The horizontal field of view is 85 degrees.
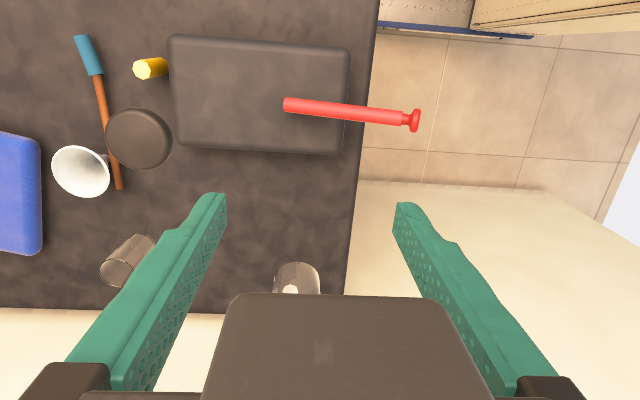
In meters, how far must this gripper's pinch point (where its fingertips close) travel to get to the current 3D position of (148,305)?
0.091

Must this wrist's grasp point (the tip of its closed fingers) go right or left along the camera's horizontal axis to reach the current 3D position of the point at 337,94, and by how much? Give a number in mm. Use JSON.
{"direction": "right", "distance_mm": 29}

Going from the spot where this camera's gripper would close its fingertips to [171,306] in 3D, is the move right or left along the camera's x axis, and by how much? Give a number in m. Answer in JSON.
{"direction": "left", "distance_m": 0.037}

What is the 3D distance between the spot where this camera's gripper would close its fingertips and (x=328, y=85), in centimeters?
37.4

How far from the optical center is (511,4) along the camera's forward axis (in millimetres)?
925

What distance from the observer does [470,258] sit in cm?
101.2

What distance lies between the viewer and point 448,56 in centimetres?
137.8

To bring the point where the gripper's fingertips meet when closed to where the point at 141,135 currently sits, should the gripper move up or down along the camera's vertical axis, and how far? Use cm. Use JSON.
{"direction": "up", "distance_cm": 5.4}

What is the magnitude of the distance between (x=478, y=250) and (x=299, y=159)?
0.730m

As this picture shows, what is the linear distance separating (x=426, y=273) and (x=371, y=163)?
4.732 ft

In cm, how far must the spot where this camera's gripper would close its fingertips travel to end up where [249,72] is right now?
38.3

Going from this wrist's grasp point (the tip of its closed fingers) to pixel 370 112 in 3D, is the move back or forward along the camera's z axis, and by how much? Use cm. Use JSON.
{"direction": "forward", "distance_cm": 27.7}

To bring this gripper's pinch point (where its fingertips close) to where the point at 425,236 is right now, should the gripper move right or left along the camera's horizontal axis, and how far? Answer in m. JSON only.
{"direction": "right", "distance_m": 0.045}

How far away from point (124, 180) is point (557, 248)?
1221 millimetres

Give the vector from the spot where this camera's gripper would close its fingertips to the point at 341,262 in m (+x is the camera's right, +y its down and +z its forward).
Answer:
(0.046, 0.116, 0.513)

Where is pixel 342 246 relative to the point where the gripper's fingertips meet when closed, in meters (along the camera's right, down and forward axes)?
(0.047, 0.083, 0.499)

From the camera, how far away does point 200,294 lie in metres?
0.698

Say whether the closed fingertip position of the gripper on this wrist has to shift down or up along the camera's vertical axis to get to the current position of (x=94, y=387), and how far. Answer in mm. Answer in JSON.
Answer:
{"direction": "down", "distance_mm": 29}

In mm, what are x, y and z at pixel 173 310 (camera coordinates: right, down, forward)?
(-41, 31, 98)

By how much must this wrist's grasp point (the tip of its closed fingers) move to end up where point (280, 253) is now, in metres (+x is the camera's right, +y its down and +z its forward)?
(-0.072, 0.096, 0.499)
